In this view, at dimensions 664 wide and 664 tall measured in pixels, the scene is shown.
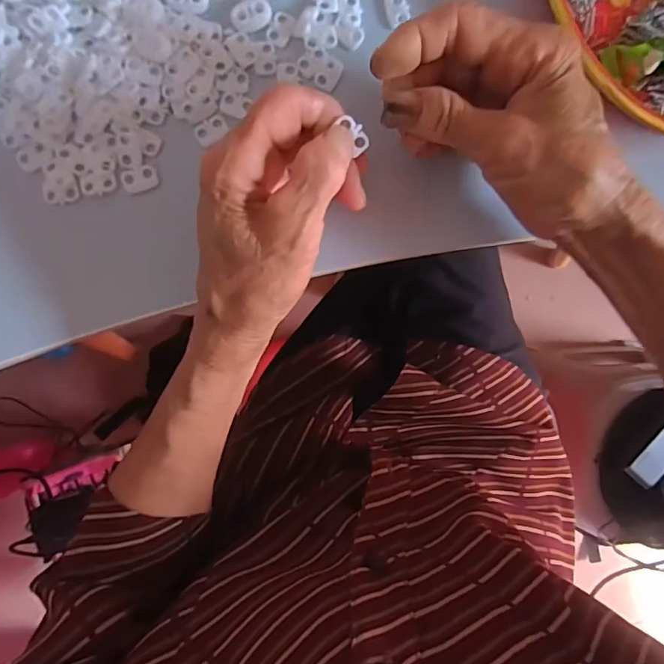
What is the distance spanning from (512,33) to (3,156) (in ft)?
0.851

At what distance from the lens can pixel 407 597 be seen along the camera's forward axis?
0.237 metres

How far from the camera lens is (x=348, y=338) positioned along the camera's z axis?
1.419ft

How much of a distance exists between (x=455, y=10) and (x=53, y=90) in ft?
0.675

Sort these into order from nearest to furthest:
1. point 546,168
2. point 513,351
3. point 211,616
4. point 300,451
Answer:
point 546,168 → point 211,616 → point 300,451 → point 513,351

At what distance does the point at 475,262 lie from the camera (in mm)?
413

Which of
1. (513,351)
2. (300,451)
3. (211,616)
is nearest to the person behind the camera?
(211,616)

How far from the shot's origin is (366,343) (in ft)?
1.437

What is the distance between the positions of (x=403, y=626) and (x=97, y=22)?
33.5 cm

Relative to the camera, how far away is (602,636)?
215mm

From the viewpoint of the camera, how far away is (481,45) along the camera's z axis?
19.9cm

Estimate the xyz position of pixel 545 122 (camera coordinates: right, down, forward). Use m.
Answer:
(0.089, -0.087, 0.190)

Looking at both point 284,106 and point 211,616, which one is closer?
point 284,106

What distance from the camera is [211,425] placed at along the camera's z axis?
0.855ft

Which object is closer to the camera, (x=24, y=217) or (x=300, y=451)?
(x=24, y=217)

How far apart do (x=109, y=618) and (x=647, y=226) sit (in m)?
0.319

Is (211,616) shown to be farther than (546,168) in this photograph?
Yes

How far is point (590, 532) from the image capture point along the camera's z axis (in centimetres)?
68.9

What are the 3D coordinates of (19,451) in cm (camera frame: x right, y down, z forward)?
(-60.1, 23.2, 97.8)

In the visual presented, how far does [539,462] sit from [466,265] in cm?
17.9

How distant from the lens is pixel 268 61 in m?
0.267

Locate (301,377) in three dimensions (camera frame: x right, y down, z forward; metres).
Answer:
(-0.025, 0.040, 0.421)

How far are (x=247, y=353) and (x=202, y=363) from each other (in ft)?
0.070
